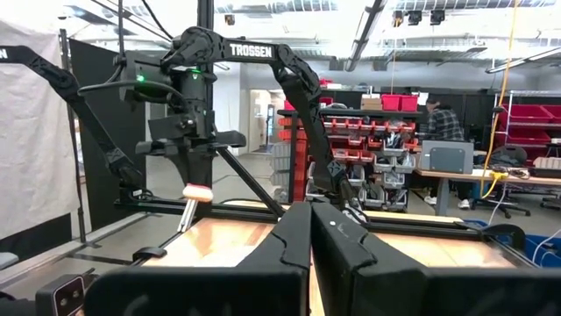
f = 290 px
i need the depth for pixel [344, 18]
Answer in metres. 3.91
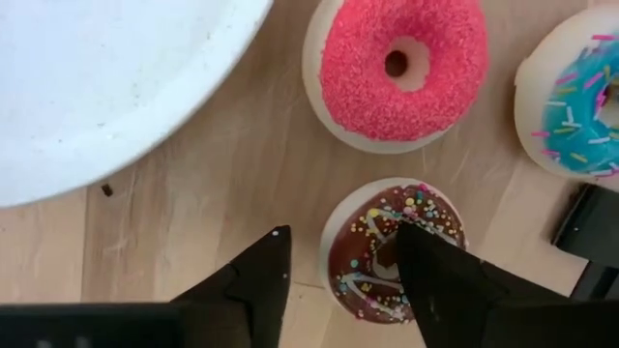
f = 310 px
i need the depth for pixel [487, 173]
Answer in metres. 0.12
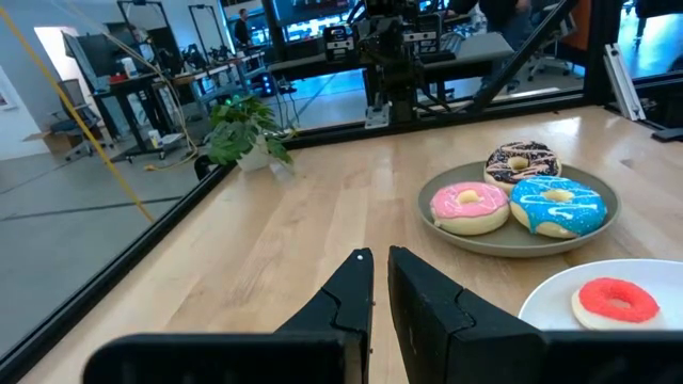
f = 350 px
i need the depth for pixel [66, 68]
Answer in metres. 3.83
